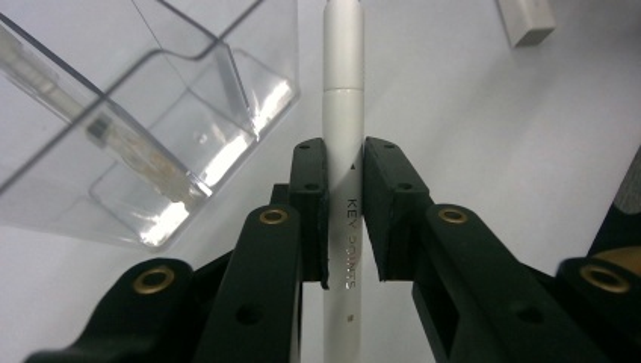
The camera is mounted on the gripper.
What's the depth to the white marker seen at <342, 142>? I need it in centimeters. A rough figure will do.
It's roughly 9 centimeters from the lens.
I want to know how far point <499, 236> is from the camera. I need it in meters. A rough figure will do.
0.18 meters, roughly.
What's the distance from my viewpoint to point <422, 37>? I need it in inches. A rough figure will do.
Somewhere near 9 inches.
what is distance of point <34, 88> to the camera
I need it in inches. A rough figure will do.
Its depth is about 4 inches.
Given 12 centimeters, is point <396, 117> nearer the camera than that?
no
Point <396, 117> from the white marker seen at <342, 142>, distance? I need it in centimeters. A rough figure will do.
About 12 centimeters apart.
